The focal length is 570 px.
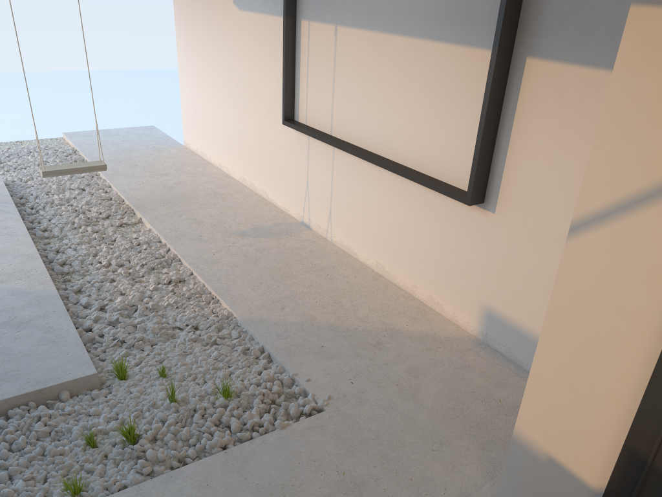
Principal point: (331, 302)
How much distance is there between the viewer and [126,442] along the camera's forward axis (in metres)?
2.41

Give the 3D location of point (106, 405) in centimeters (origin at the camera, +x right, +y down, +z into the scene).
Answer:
(-102, 47, 259)

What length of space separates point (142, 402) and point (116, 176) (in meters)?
3.40

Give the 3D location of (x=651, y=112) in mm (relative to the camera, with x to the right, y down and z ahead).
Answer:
(774, -456, 1376)

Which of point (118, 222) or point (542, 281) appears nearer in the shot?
point (542, 281)

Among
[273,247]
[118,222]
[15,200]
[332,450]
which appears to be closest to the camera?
[332,450]

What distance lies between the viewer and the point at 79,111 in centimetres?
1078

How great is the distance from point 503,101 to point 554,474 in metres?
1.73

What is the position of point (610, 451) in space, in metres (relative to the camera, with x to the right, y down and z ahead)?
(0.83, 0.44, 1.70)

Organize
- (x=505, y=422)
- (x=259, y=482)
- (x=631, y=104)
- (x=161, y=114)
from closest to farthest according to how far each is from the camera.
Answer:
1. (x=631, y=104)
2. (x=259, y=482)
3. (x=505, y=422)
4. (x=161, y=114)

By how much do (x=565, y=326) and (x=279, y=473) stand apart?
4.02ft

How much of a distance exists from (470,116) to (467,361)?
1255mm

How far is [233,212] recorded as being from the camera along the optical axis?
4.73 metres

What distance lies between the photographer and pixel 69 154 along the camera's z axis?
19.9ft

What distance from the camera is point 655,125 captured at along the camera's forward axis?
1.37 metres

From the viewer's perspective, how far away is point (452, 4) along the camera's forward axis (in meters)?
2.80

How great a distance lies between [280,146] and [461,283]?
83.8 inches

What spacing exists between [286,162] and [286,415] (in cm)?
257

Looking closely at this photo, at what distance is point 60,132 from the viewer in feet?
30.8

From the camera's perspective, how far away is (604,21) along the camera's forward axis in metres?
2.23

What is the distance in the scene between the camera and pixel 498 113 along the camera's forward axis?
2725mm

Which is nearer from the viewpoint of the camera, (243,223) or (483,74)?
(483,74)

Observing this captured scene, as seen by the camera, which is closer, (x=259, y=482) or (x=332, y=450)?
(x=259, y=482)
